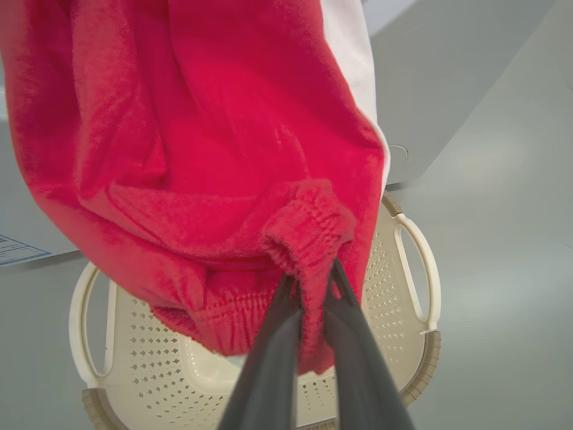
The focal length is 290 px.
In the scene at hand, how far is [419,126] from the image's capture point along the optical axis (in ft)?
0.968

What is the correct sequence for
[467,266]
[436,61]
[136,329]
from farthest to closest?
[467,266], [136,329], [436,61]

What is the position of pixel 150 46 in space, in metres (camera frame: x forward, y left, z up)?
(0.128, 0.059, 0.073)

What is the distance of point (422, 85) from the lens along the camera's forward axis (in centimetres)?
23.5

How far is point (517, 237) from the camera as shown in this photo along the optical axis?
0.412 meters

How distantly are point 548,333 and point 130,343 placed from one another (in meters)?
0.495

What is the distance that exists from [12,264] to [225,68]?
443 millimetres

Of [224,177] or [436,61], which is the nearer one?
[224,177]

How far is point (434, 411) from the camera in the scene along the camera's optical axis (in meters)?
0.324

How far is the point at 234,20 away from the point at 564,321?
520mm

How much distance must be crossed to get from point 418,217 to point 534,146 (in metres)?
0.290

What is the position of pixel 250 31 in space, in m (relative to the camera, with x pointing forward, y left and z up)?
(0.122, 0.015, 0.077)

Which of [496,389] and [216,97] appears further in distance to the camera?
[496,389]

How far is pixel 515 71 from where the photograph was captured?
1.862 ft

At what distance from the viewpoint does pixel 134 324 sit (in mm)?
281

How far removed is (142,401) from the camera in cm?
25.4

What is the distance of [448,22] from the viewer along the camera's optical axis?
0.182 metres

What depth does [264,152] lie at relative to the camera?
128 mm

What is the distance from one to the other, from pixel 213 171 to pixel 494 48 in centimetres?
24.0

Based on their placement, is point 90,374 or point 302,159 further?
point 90,374

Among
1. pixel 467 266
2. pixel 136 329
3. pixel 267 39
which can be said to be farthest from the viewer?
pixel 467 266

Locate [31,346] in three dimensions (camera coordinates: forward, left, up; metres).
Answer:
(0.356, 0.301, -0.155)

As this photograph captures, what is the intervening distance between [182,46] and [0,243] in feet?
1.083
